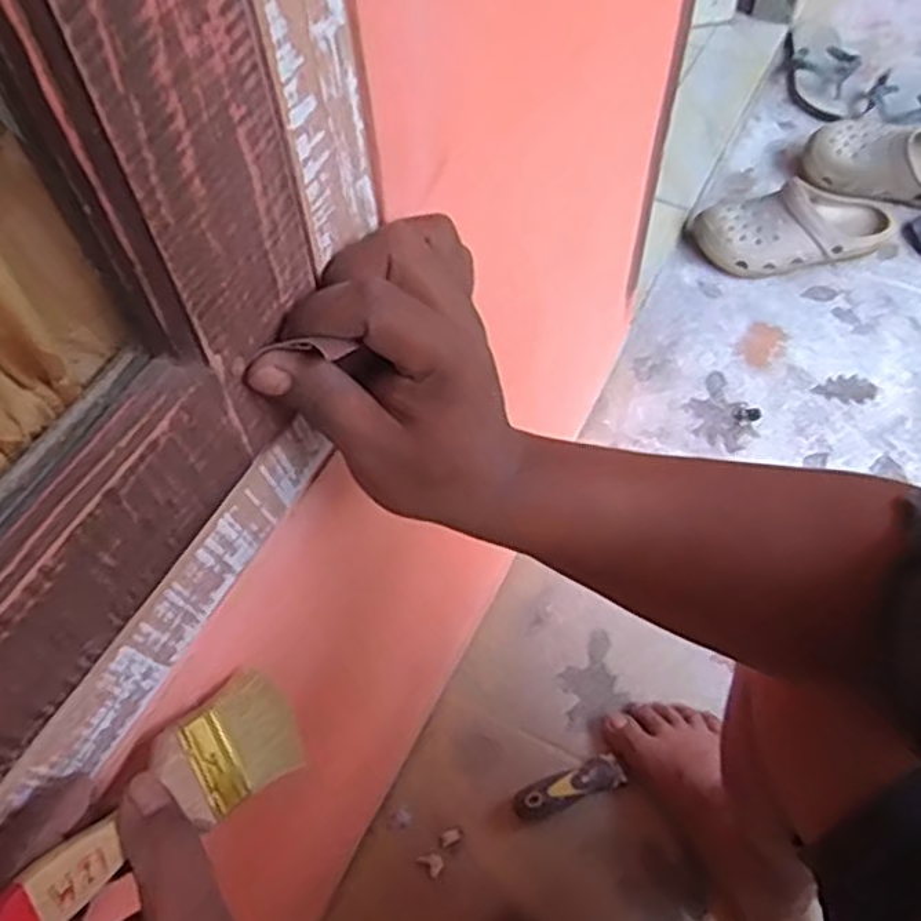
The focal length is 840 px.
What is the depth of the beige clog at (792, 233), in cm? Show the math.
Edge pixels: (695, 246), (884, 207)
Actual size across the line of sight ≈ 27.3 cm
Size in the image = sqrt((884 - 695)^2 + (246 - 207)^2) = 193 px
Depth = focal length * actual size / size in the image = 840 * 27.3 / 193 = 118.8 cm
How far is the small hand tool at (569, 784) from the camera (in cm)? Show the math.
Edge pixels: (514, 812), (621, 766)
Actual size across the line of sight ≈ 11.6 cm
Size in the image = sqrt((621 - 514)^2 + (812 - 766)^2) = 116 px
Depth = focal length * actual size / size in the image = 840 * 11.6 / 116 = 84.0 cm
